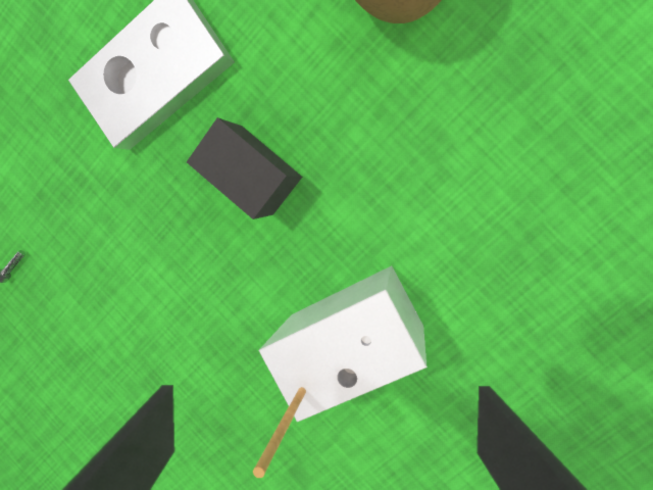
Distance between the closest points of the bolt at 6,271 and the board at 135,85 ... 113 mm
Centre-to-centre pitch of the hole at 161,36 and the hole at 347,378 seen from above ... 220 mm
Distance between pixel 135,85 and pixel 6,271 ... 171 mm
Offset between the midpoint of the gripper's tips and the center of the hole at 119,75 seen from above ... 207 mm
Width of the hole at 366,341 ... 5 mm
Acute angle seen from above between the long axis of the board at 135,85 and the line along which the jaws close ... 35 deg
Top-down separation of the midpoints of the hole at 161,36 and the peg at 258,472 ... 216 mm
